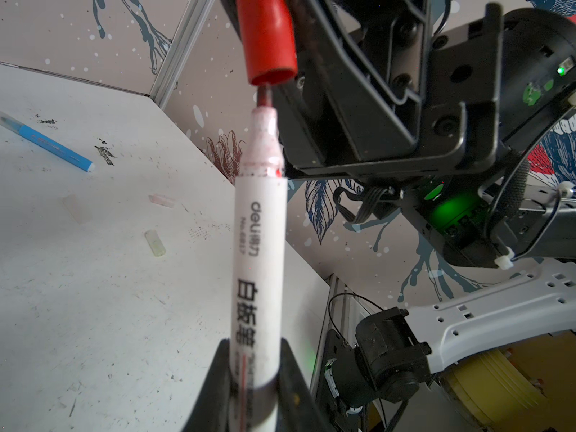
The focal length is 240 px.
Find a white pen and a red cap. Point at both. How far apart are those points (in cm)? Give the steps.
White pen: at (259, 239), depth ≈ 6.4 cm
Red cap: at (269, 40), depth ≈ 6.5 cm
Offset in the image plane ≈ 5.0 cm
Depth offset = 6.5 − 6.4 = 0.1 cm
Total distance = √(offset in the image plane² + depth offset²) = √(5.0² + 0.1²) = 5.0 cm
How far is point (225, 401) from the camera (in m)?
0.061
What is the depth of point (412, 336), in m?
0.311
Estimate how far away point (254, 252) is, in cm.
6.4
